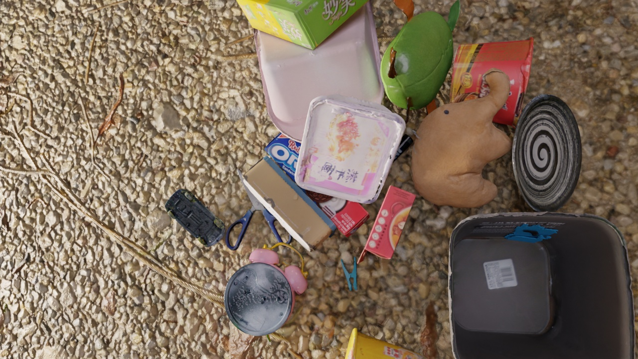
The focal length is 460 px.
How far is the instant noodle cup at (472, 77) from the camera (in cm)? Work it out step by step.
Opposite edges: (496, 41), (496, 123)
True size ≈ 12.8 cm
Size in the image = 123 − 41 = 82 px
Distance = focal length × true size ÷ size in the image = 460 × 12.8 ÷ 82 = 71.8 cm
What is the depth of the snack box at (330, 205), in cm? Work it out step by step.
Opposite edges: (272, 140), (359, 228)
True size ≈ 21.2 cm
Size in the image = √((359 − 272)² + (228 − 140)²) = 124 px
Distance = focal length × true size ÷ size in the image = 460 × 21.2 ÷ 124 = 78.6 cm
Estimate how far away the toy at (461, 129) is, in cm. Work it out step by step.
Opposite edges: (490, 69), (489, 202)
True size ≈ 19.9 cm
Size in the image = √((490 − 489)² + (202 − 69)²) = 133 px
Distance = focal length × true size ÷ size in the image = 460 × 19.9 ÷ 133 = 68.8 cm
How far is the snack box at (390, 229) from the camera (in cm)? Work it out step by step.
Opposite edges: (392, 185), (360, 262)
True size ≈ 13.1 cm
Size in the image = √((392 − 360)² + (262 − 185)²) = 83 px
Distance = focal length × true size ÷ size in the image = 460 × 13.1 ÷ 83 = 72.6 cm
